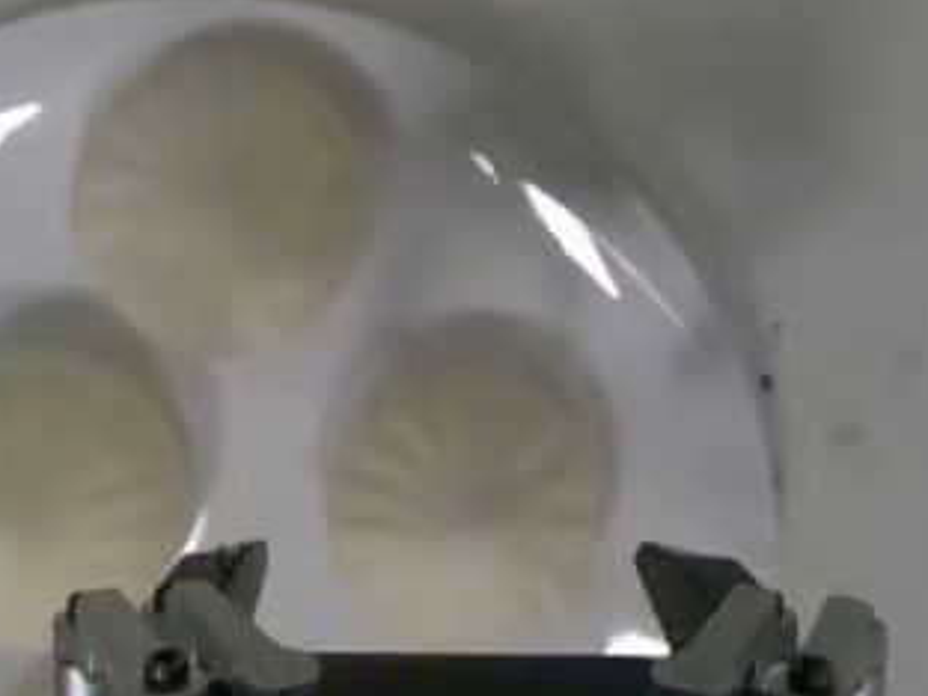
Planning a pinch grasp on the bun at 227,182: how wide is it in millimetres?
About 79 mm
